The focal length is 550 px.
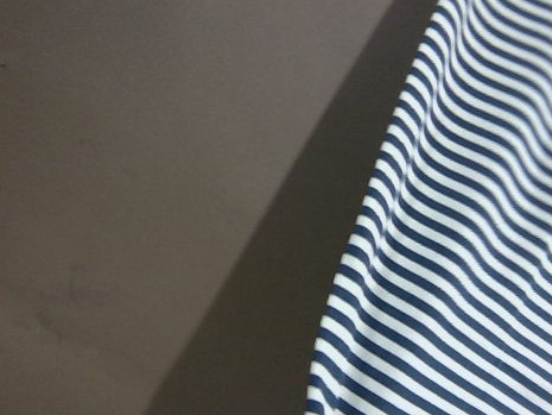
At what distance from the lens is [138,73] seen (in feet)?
0.676

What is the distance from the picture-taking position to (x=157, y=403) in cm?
20.1

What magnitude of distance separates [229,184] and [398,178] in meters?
0.061

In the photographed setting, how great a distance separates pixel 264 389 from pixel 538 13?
18.0cm

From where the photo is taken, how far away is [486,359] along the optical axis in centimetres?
19.6

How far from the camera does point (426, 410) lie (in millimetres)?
184

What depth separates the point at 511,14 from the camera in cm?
21.7

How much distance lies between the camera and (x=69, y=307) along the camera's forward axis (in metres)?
0.201

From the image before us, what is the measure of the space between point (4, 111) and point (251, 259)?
107 mm

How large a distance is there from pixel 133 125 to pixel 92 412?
106 millimetres

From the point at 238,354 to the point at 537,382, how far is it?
0.357ft

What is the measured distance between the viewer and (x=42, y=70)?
0.204 meters

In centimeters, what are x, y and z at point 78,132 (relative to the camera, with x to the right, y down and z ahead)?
(-7.3, -2.8, 20.4)

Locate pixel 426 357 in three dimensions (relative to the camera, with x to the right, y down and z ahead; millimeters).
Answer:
(50, 50, 186)

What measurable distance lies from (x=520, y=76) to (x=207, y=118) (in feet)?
0.397

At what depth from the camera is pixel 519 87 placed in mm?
213

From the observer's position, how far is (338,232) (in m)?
0.207

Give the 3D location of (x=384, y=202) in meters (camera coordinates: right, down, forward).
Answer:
(0.037, -0.002, 0.191)
